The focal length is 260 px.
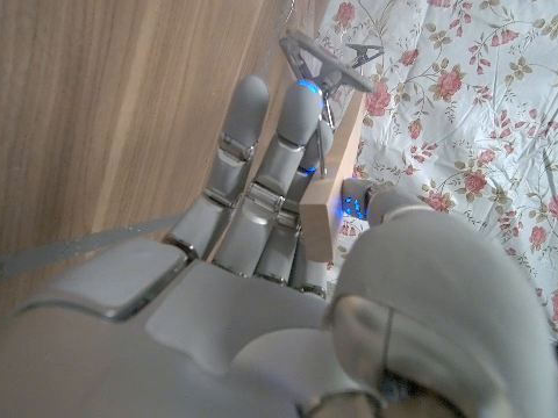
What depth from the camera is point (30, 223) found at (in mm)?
197

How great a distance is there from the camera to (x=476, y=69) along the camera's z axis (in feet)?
2.085

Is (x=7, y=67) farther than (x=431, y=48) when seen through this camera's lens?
No

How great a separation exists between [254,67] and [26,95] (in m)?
0.319

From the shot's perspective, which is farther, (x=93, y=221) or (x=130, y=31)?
(x=93, y=221)

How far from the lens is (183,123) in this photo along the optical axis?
316 mm

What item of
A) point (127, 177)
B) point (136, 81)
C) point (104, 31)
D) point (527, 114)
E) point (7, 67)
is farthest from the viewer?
point (527, 114)

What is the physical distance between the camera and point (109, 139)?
9.14 inches

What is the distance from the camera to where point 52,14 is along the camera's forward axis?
16.5 cm

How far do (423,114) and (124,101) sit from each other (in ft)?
2.272

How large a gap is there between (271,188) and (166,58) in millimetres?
213

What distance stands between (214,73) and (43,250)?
0.809ft

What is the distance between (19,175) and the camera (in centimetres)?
17.9

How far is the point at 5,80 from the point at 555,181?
0.977 metres

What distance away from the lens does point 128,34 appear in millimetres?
212

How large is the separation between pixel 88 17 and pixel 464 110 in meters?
0.765

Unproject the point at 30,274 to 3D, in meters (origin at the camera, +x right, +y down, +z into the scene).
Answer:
(-0.193, 0.048, 0.210)

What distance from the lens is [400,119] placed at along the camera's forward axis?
27.14 inches

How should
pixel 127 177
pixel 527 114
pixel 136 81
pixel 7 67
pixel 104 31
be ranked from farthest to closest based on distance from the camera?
pixel 527 114
pixel 127 177
pixel 136 81
pixel 104 31
pixel 7 67

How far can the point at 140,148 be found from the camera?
269 mm

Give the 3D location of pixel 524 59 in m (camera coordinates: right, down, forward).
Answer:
(0.599, -0.335, 0.611)

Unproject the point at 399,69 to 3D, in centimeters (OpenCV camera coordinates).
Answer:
(31.9, -34.2, 68.0)

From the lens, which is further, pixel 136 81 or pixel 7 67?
pixel 136 81
